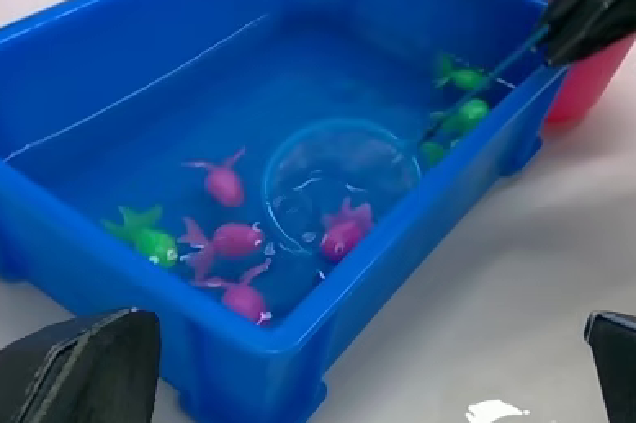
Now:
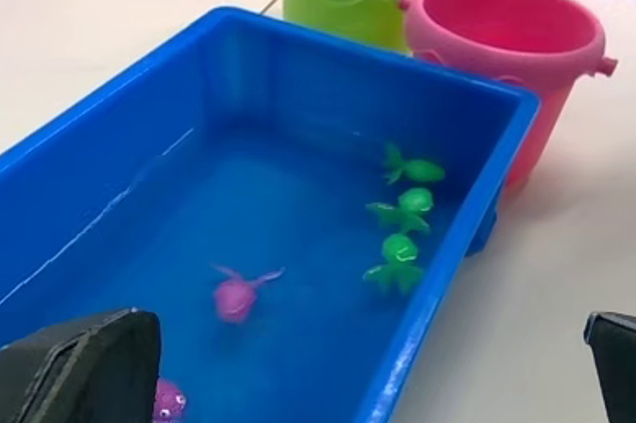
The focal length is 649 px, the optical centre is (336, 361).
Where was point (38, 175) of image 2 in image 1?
[119, 24]
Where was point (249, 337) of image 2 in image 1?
[283, 205]
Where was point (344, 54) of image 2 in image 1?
out of view
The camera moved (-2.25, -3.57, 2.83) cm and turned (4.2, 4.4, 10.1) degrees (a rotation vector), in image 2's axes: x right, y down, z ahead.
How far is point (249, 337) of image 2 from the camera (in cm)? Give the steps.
In image 1: (283, 205)
Lens distortion: small
Corrected for the turn = (283, 205) rotated by (-4.2, -4.4, -10.1) degrees = (211, 269)
Parallax in y = 269 − 337 = -68 px
Pixels from centre = 269 − 361 = -92 px
Depth = (focal length × move down − pixels from centre × move ahead) / parallax = (649 × (-3.57) − (-92) × 2.83) / (-68) = (-2316.93 − (-260.36)) / (-68) = -2056.57 / (-68) = 30.2 cm
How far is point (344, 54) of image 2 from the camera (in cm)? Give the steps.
In image 1: out of view, so can't triangulate
Depth by eye ≈ 35.4 cm
